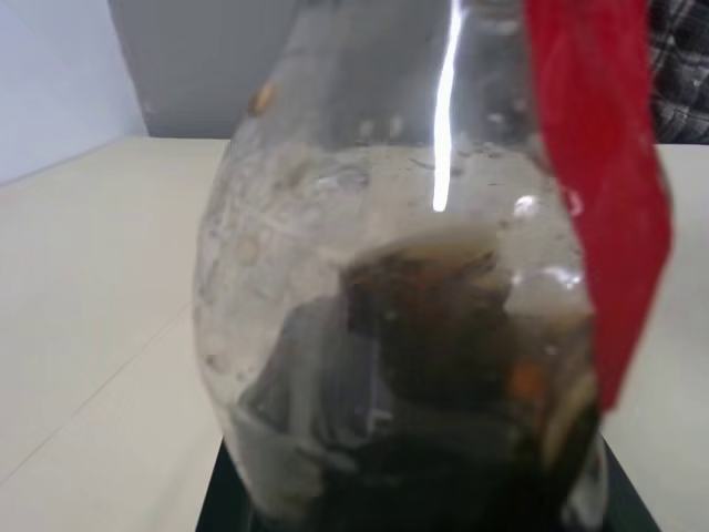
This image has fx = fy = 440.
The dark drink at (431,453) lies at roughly 6.3cm from the camera.
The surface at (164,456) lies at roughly 19.5cm from the camera.
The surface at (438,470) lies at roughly 6.1cm from the camera.
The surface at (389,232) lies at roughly 22.9cm from the camera.
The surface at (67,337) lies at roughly 27.6cm from the camera.
